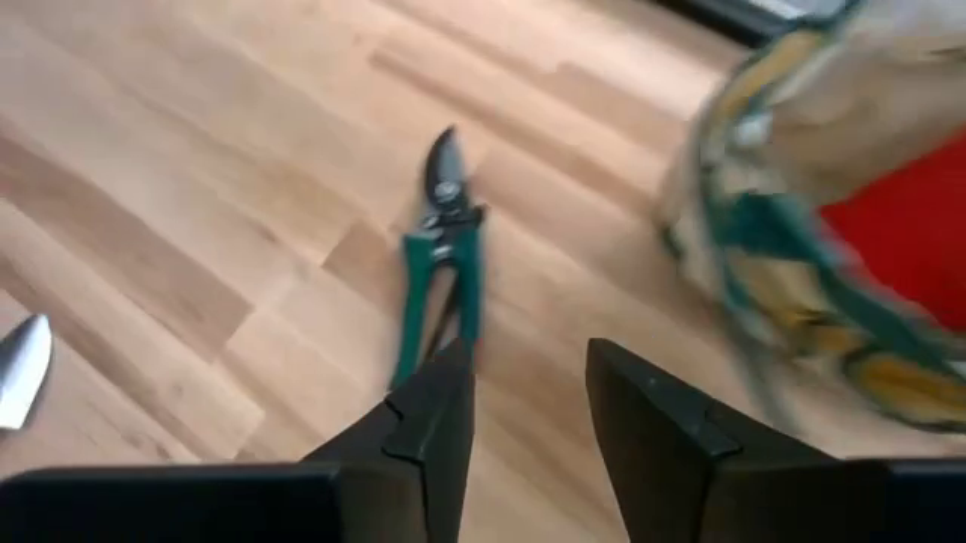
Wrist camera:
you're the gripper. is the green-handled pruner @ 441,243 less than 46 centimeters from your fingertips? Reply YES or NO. YES
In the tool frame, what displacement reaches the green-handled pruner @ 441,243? 4.1 centimeters left, then 3.2 centimeters down, then 18.3 centimeters forward
